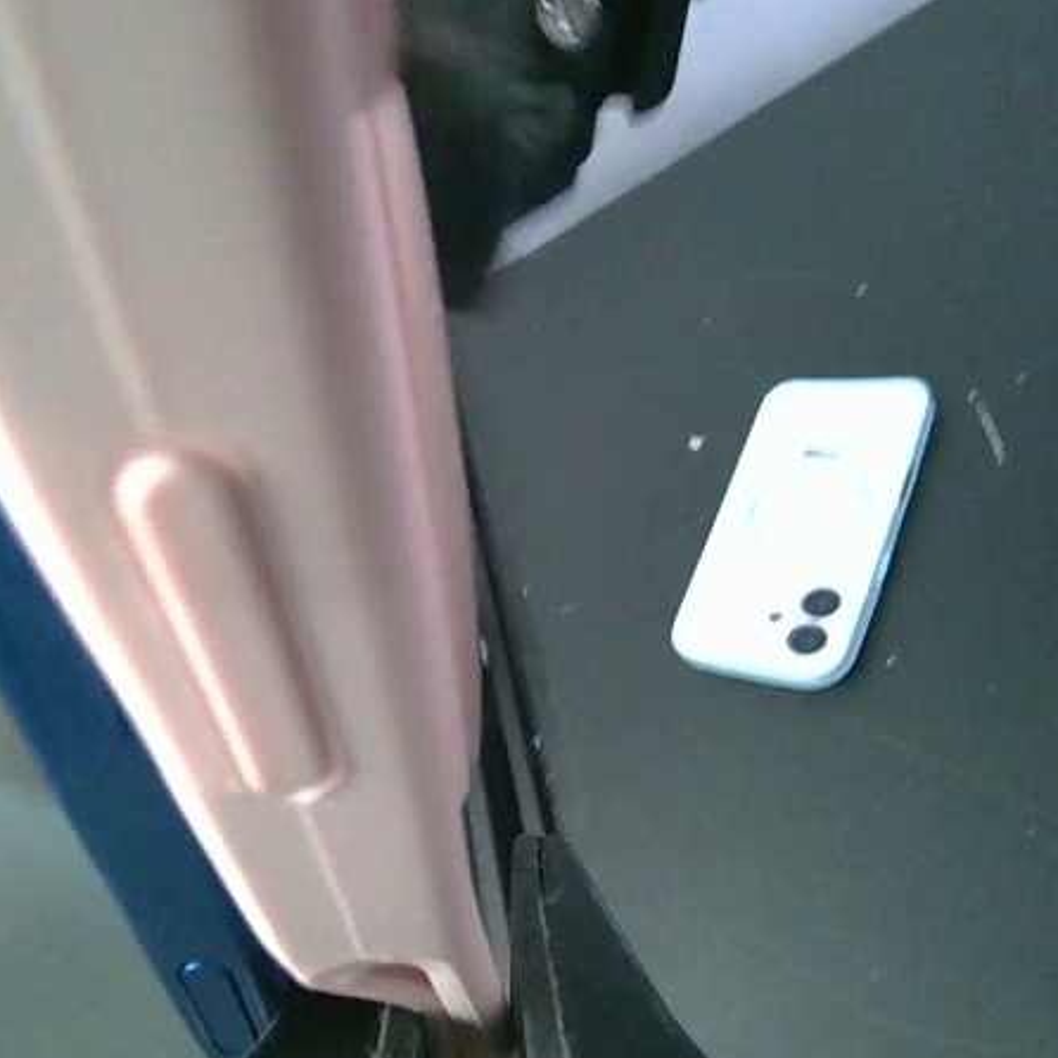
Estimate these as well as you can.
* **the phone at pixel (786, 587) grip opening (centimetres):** 7.7
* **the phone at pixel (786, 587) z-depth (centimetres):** 38.4
